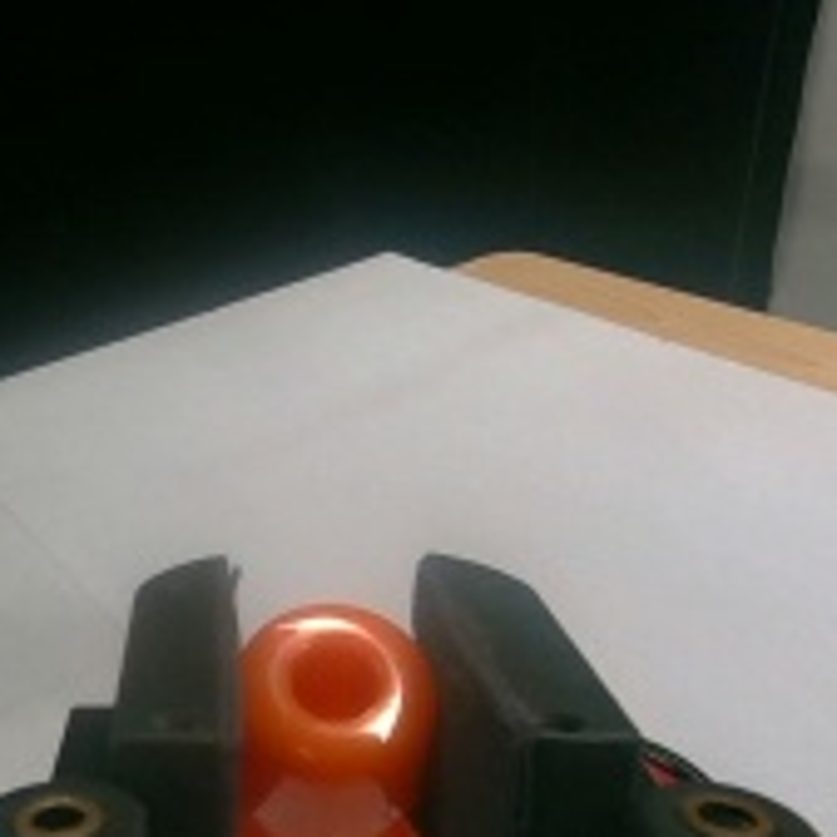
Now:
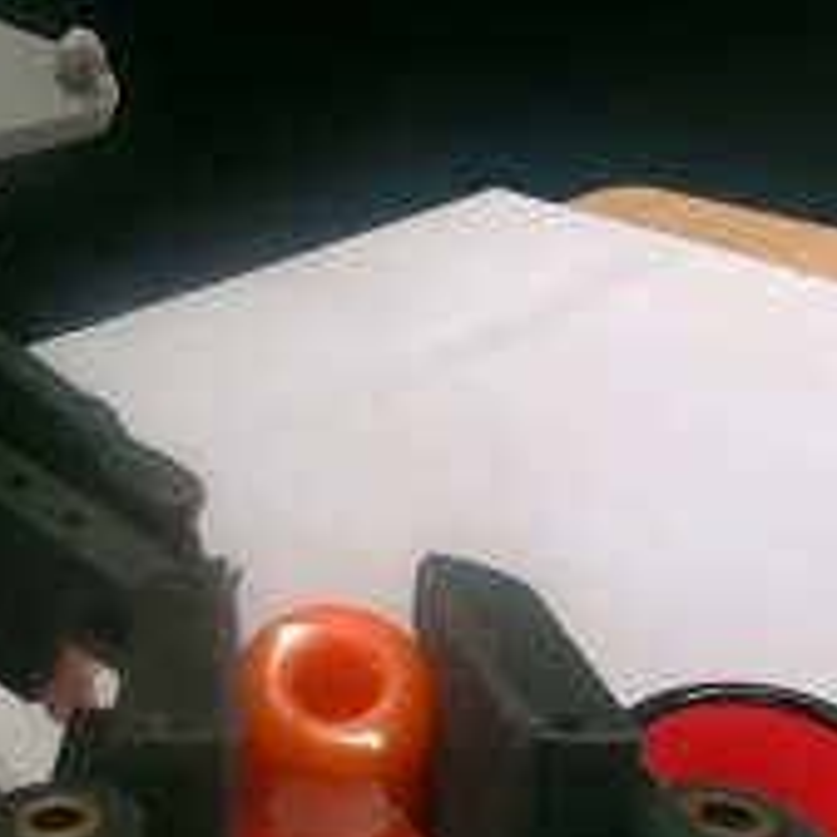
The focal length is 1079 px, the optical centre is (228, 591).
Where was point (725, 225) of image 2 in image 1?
[598, 291]
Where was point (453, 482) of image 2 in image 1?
[330, 536]
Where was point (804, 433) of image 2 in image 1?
[653, 491]
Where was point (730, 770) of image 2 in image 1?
hidden
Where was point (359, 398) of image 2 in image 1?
[247, 454]
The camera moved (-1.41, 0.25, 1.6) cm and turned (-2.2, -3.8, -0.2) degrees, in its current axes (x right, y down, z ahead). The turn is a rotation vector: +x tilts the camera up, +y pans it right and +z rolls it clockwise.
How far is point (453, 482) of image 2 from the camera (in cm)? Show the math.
Match in image 1: (330, 536)
Lens distortion: small
Without the rotation = (330, 536) rotated by (2.2, 3.8, 0.2) degrees = (403, 494)
Disparity in x = 403 - 453 = -50 px
Pixels from centre = 403 - 228 = 175 px
Depth = (focal length * move right - pixels from centre * move ahead) / disparity = (1079 * (-1.41) - 175 * 1.6) / (-50) = (-1521.39 - 280) / (-50) = -1801.39 / (-50) = 36.0 cm
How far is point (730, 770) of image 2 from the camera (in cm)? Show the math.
Match in image 1: hidden, so can't triangulate
Depth ~ 22.6 cm
